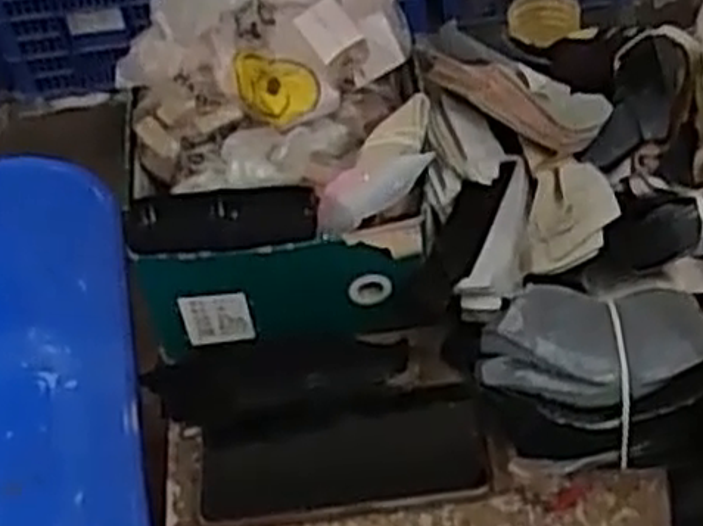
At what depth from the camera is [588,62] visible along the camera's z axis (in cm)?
75.4

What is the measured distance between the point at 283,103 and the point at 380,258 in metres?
0.130

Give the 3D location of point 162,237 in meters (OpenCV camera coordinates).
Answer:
(-0.109, -0.015, 0.629)

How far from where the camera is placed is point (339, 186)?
0.661 meters

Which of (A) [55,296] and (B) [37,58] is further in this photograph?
(B) [37,58]

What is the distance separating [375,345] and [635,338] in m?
0.191

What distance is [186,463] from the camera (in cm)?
63.6

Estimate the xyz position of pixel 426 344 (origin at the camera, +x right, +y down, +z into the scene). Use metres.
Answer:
(0.049, 0.052, 0.695)

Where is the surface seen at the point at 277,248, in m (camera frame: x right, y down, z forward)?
(-0.042, -0.009, 0.623)

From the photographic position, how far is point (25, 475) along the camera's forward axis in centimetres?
96.8

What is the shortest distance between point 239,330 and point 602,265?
0.229 meters

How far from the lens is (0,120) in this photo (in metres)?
2.033

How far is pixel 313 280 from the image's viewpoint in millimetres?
649

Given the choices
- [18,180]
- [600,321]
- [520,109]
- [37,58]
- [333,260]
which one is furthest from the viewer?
[37,58]

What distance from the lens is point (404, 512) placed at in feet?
1.984

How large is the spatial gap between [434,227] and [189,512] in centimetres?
23.5

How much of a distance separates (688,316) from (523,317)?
8.6 centimetres

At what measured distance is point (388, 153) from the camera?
2.186 feet

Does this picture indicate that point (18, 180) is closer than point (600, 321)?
No

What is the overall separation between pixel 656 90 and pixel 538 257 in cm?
14.6

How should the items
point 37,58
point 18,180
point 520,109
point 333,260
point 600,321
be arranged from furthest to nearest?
point 37,58 > point 18,180 > point 520,109 > point 333,260 > point 600,321

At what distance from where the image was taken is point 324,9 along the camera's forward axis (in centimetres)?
68.2

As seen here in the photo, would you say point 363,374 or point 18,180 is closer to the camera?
point 363,374
